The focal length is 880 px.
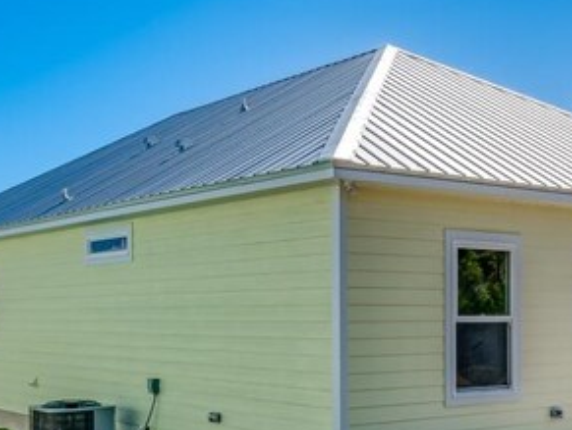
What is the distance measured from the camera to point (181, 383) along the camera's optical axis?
892cm

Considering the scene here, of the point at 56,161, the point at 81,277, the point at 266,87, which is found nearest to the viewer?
the point at 81,277

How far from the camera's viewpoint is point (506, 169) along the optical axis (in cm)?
804

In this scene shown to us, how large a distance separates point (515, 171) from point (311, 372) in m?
2.73

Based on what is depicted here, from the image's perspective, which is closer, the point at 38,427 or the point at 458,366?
the point at 458,366

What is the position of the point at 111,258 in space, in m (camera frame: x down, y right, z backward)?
(0.50, -1.95, -10.21)

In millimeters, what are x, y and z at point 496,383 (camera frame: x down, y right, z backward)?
(1549, 1930, -7865)

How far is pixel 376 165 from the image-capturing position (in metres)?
6.89

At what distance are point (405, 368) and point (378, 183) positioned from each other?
1.57 metres

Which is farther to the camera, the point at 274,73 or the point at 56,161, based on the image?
the point at 56,161

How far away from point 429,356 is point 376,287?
825 millimetres

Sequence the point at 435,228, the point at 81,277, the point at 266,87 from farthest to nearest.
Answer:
the point at 266,87
the point at 81,277
the point at 435,228

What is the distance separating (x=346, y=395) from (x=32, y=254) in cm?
658

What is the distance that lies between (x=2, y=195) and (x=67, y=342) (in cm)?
581

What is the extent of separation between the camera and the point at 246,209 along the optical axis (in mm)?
8060

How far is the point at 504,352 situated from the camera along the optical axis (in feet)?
26.1

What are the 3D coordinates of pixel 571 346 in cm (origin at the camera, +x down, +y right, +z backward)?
(130, 283, -846)

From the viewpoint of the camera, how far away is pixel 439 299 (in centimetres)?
752

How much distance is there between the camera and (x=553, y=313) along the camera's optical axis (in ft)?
27.4

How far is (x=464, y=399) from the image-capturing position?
7.57 m

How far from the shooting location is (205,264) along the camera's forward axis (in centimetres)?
860

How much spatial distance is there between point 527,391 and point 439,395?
115 centimetres
